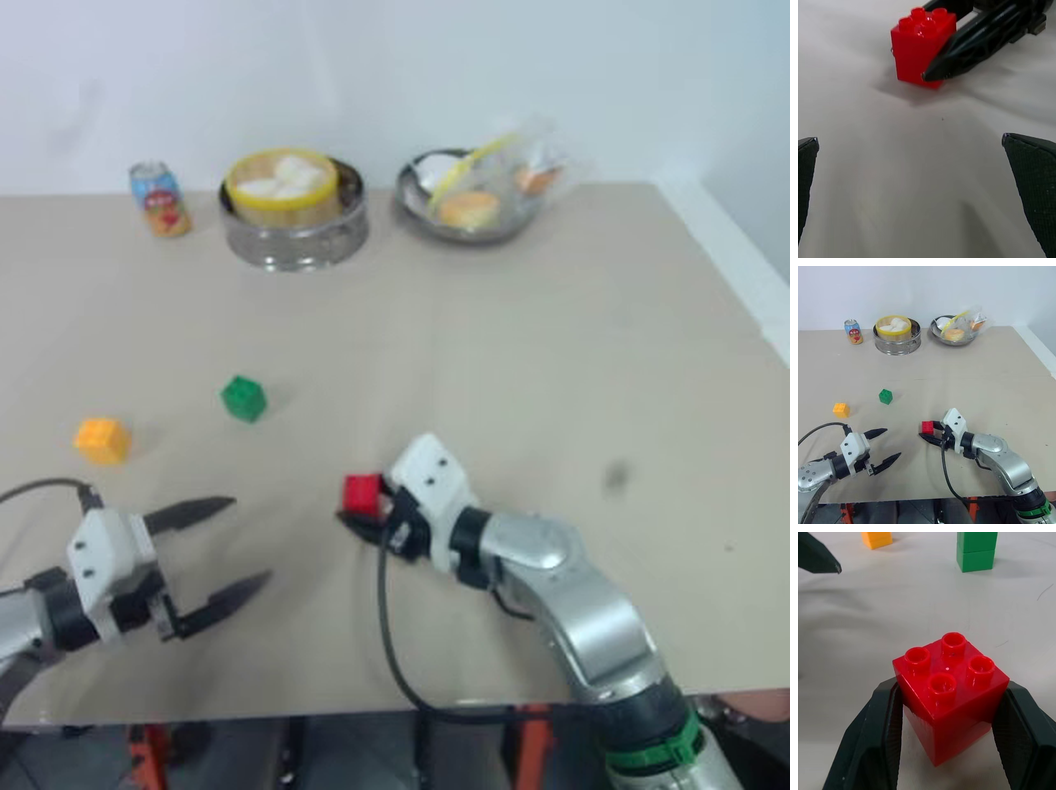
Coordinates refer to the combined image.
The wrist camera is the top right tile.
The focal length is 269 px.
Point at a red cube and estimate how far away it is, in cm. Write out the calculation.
Pixel: (923, 47)
Endpoints: (909, 82), (928, 11)
Size in the image = √((928 − 909)² + (82 − 11)²) = 73 px
Real size ≈ 4.6 cm
Depth = focal length × real size ÷ size in the image = 269 × 4.6 ÷ 73 = 17.0 cm
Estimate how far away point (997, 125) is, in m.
0.158
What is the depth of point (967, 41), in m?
0.153
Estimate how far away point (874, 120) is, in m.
0.171
